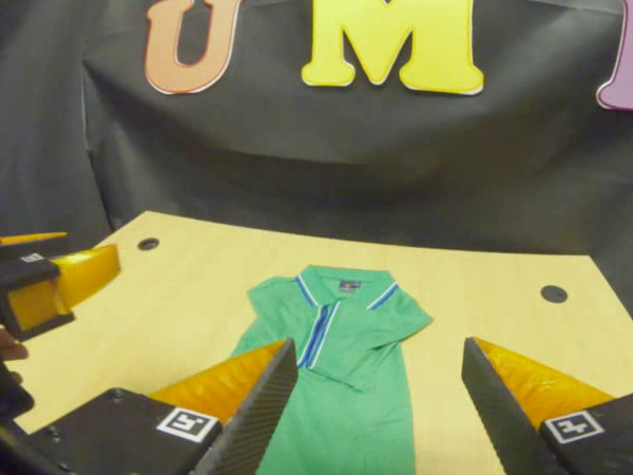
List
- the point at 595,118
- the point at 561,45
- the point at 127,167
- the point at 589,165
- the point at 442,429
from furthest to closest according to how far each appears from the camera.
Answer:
the point at 127,167 → the point at 589,165 → the point at 595,118 → the point at 561,45 → the point at 442,429

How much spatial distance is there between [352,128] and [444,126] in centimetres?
17.5

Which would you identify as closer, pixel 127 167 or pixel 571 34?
pixel 571 34

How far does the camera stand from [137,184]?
35.90 inches

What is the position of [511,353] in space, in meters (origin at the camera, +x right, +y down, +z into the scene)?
(0.079, 0.059, 0.120)

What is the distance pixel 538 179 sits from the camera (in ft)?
1.74

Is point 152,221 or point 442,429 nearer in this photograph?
point 442,429

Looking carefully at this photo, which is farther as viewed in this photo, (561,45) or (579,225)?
(579,225)

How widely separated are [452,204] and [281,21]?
55.0 centimetres

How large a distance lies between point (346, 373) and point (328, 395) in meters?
0.04

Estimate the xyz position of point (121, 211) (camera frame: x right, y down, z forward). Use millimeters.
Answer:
(-647, -71, 977)

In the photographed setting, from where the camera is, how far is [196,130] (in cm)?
73.3

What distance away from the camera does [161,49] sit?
2.133ft

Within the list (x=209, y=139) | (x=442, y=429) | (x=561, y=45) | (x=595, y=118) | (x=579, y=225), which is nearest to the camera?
(x=442, y=429)

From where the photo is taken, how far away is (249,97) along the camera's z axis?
65.1cm

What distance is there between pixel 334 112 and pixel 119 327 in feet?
1.94

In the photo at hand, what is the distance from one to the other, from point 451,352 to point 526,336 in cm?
12.7

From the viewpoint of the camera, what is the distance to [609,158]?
17.22 inches

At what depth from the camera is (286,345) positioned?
0.15 m

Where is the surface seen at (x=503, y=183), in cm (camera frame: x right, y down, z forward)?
(35.4, -11.2, 56.5)

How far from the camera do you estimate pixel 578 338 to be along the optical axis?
38.9 centimetres

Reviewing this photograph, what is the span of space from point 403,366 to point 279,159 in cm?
52.2

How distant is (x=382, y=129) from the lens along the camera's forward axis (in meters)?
0.59
